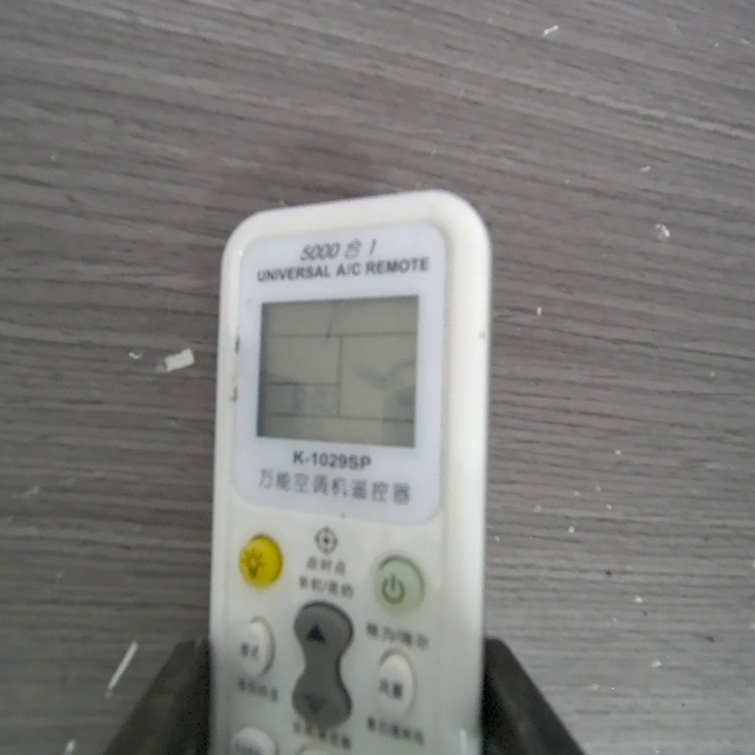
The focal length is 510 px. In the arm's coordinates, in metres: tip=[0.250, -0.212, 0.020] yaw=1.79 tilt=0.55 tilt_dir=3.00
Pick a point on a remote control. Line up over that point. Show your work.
Remote control: pixel (347, 391)
Where the gripper would land: (331, 678)
Gap right in the image ≈ 0.001 m
Gap up in the image ≈ 0.050 m
Image right, in the arm's axes = (cos(yaw), sin(yaw)) = (cos(1.79), sin(1.79)) = (-0.217, 0.976)
Image up, in the arm's axes = (-sin(yaw), cos(yaw)) = (-0.976, -0.217)
Move = gap right · image right + gap up · image up = 0.001 · (-0.217, 0.976) + 0.050 · (-0.976, -0.217) = (-0.049, -0.010) m
New position = tip + move = (0.250, -0.212) + (-0.049, -0.010) = (0.201, -0.222) m
Length of the move = √((-0.049)² + (-0.010)²) = 0.050 m
Lined up already (within 0.02 m)? 0.050 ≥ 0.02, so no
